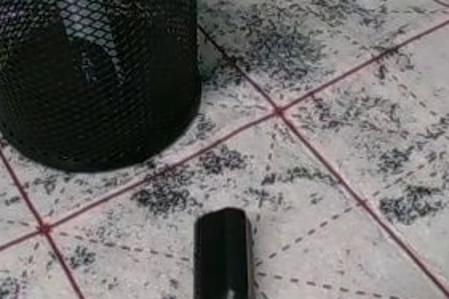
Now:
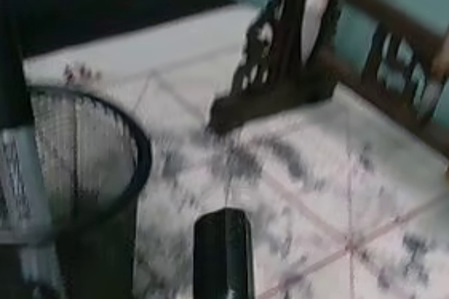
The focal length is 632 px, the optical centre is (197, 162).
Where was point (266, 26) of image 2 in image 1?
out of view
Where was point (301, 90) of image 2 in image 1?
out of view
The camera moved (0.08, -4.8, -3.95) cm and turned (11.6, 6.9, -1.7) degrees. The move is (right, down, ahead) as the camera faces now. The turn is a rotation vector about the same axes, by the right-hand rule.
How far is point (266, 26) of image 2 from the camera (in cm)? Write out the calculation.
Same point in image 1: out of view, so can't triangulate
Depth ≈ 38.8 cm
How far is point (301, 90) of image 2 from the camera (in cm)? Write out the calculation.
Same point in image 1: out of view, so can't triangulate
Depth ≈ 41.7 cm
